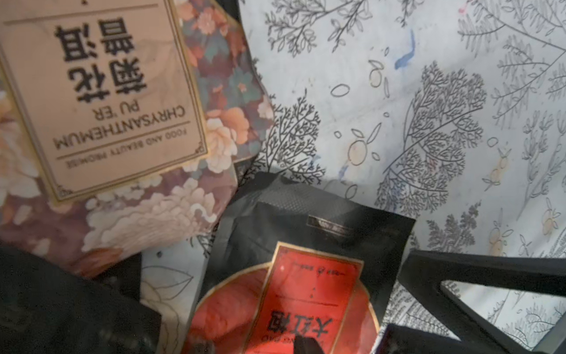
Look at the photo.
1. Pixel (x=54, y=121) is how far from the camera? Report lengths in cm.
5.6 centimetres.
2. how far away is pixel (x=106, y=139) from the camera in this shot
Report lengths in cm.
6.2 centimetres.
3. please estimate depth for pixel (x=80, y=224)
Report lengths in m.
0.061 metres.
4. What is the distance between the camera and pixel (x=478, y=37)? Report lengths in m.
0.136 metres.
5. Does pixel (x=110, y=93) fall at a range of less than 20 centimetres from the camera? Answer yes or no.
Yes.
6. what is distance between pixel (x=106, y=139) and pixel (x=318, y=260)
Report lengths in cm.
7.3 centimetres.
